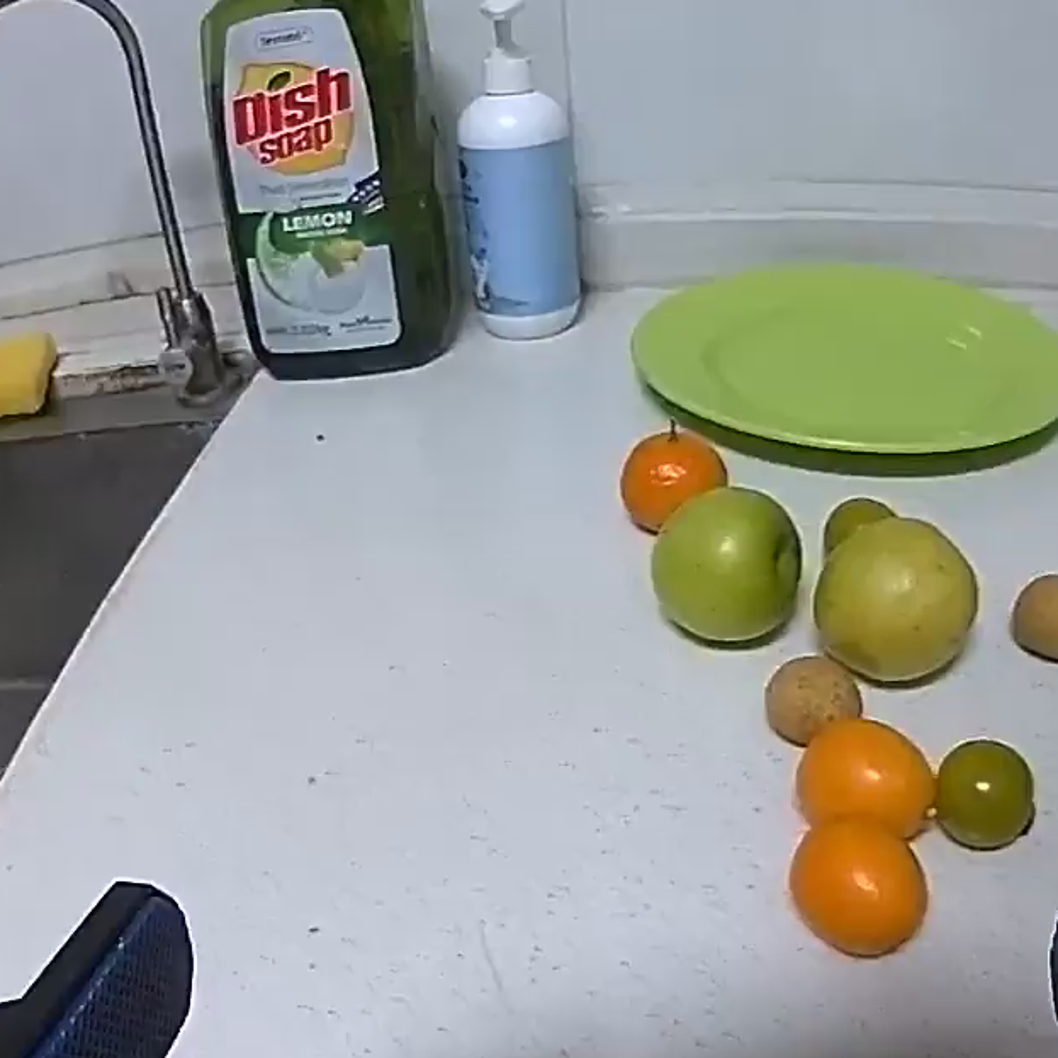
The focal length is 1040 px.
Going by the picture, should the green apple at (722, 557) be shifted left or right to make it more off-centre?
1: right 2: left
1: right
Seen from the reverse side of a transparent slide of this photo, which side of the green dish soap bottle at (316, 45) is the green apple on: left or right?
1: left 2: right
1: left
Which way should the green dish soap bottle at (316, 45) slide to reach the farther side edge of the photo, left or right?
1: right 2: left
1: right
